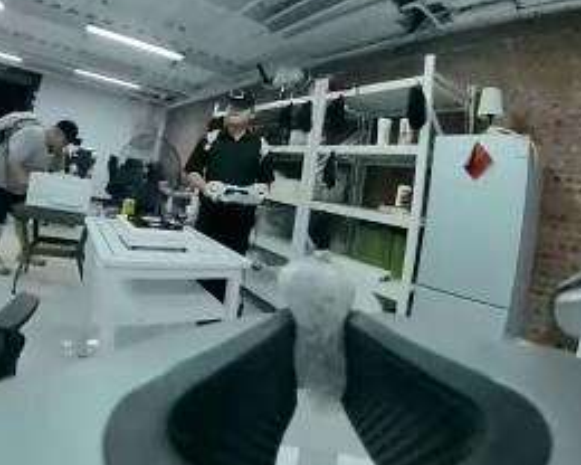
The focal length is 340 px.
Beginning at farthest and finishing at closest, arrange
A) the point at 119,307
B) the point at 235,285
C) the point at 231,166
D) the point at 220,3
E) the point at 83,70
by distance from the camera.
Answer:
the point at 83,70 → the point at 220,3 → the point at 231,166 → the point at 235,285 → the point at 119,307

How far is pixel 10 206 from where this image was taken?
2.41m

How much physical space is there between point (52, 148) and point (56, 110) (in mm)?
2498

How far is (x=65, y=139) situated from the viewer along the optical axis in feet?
8.12

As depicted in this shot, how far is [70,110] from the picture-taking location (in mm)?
4283

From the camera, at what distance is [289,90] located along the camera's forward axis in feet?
9.87

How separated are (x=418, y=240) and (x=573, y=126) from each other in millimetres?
1212

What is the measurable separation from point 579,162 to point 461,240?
36.89 inches

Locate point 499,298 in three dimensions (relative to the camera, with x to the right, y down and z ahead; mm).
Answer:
(998, 362, 1507)

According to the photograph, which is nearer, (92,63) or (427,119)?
(427,119)

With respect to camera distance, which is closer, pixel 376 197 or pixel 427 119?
pixel 427 119

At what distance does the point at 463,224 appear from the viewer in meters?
1.63

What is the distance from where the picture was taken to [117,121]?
467.8 cm

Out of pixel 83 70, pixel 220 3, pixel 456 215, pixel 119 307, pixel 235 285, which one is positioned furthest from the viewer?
pixel 83 70

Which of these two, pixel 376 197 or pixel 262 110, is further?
pixel 262 110

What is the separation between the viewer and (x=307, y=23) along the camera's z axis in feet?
8.45

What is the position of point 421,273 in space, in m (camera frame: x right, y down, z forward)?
(0.718, 0.249, 1.832)

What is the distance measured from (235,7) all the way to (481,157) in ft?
8.68

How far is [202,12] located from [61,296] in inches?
124.30

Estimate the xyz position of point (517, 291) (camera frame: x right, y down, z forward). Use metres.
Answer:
(1.138, 0.352, 1.552)

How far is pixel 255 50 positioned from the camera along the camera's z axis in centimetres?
398.1

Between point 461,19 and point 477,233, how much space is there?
1531 mm

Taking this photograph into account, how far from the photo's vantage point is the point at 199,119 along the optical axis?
459.0 cm
